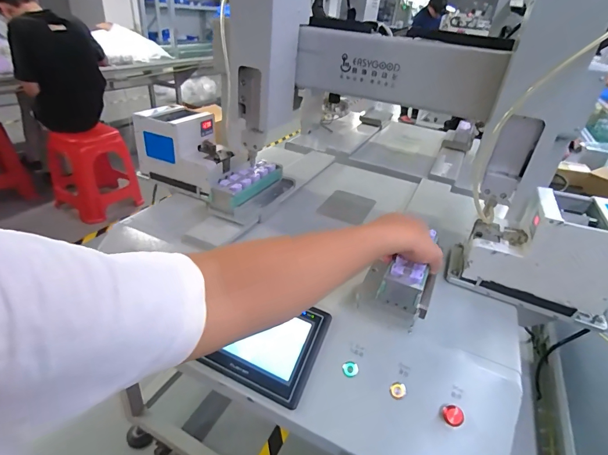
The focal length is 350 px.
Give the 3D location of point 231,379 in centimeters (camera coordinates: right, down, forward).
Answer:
(-10.9, 23.0, 53.5)

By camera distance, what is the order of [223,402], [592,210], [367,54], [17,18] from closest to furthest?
[592,210] → [367,54] → [223,402] → [17,18]

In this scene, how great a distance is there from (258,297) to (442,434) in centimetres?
31.2

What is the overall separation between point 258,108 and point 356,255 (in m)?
0.44

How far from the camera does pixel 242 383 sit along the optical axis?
52.3 cm

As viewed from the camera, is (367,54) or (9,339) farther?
(367,54)

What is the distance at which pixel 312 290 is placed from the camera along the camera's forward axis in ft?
1.25

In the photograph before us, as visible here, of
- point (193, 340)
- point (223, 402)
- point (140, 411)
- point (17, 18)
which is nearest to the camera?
point (193, 340)

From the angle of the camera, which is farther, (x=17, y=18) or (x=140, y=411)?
(x=17, y=18)

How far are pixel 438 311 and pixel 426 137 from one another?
1.15 meters

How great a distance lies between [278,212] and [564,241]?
521mm

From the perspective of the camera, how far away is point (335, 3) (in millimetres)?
1173

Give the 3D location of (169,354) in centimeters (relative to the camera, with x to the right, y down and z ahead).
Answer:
(-10.5, 10.0, 27.8)

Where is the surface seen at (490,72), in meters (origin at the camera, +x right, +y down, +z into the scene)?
(0.327, -0.272, 0.622)

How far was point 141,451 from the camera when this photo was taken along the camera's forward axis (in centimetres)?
110.7

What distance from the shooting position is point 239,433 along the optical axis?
1.17 m

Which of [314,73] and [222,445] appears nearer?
[314,73]

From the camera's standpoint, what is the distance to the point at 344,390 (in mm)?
498

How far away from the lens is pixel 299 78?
750 mm

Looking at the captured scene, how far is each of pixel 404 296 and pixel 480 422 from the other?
178mm

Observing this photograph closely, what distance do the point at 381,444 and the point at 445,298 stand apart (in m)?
0.25

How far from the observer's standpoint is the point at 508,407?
17.79 inches

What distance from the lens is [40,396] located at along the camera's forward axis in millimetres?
222
